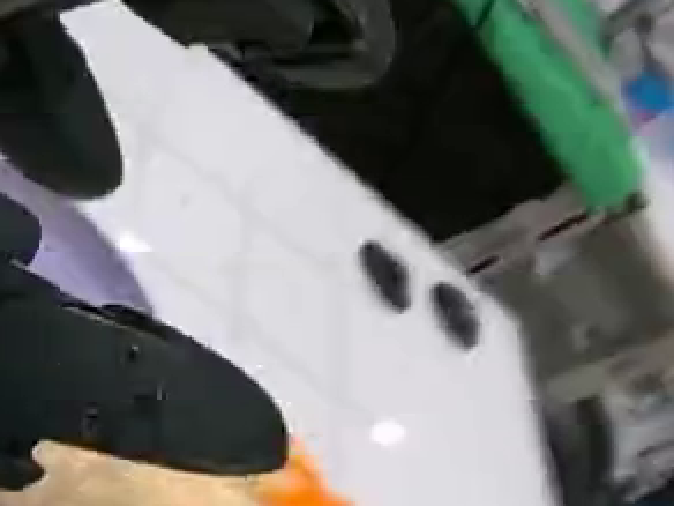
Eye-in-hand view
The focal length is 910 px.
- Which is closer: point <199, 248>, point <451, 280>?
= point <199, 248>
